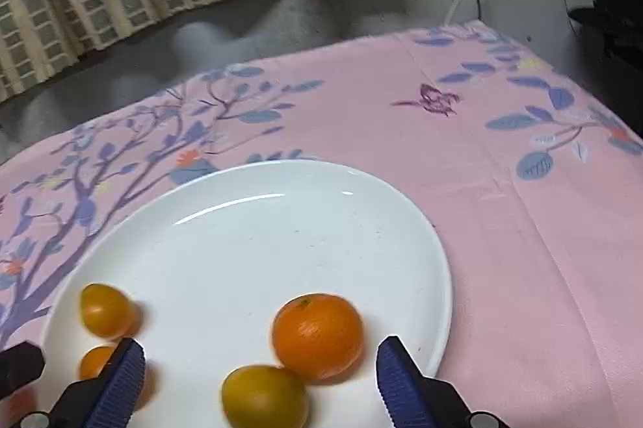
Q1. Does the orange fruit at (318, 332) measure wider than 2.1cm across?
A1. yep

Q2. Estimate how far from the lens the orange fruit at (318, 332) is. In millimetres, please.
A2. 174mm

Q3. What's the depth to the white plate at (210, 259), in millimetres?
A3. 289mm

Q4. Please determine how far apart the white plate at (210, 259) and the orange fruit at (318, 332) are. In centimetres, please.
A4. 13.4cm

